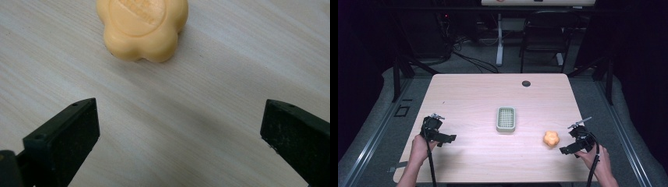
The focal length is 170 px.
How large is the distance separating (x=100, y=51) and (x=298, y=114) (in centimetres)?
14.2

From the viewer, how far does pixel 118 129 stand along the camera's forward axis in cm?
14.3

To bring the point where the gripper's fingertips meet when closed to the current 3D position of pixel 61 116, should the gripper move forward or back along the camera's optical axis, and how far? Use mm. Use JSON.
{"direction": "back", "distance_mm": 41}

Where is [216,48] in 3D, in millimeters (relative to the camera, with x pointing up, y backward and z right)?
(37, -139, 43)

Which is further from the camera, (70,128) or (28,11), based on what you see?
(28,11)

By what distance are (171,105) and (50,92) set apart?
0.350 ft

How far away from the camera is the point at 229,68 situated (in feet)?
0.451

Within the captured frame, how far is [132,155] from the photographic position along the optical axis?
14.1 centimetres

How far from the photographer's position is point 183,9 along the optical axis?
10.9 centimetres

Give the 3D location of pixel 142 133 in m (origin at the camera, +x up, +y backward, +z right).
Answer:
(-0.033, -0.141, -0.019)

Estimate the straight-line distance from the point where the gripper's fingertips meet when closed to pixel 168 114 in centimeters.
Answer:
3.0

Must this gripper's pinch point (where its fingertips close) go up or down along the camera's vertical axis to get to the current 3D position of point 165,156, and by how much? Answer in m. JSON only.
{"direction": "down", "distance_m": 0.046}

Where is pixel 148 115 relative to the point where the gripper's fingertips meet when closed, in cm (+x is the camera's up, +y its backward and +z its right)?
(-1.2, -2.9, -2.3)

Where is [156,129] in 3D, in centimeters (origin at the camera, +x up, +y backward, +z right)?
(-3.0, -14.0, -0.7)

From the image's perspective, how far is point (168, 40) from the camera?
0.355 ft

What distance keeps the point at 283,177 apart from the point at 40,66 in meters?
0.224

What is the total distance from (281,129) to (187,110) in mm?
72

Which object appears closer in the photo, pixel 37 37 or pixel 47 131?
pixel 47 131

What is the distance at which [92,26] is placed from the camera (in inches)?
5.81

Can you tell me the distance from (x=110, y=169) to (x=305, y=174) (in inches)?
5.13

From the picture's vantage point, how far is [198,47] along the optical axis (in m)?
0.140

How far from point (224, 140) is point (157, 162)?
57 mm

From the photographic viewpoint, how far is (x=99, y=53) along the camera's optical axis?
0.146 meters

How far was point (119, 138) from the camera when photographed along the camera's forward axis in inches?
5.61

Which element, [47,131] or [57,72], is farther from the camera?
[57,72]
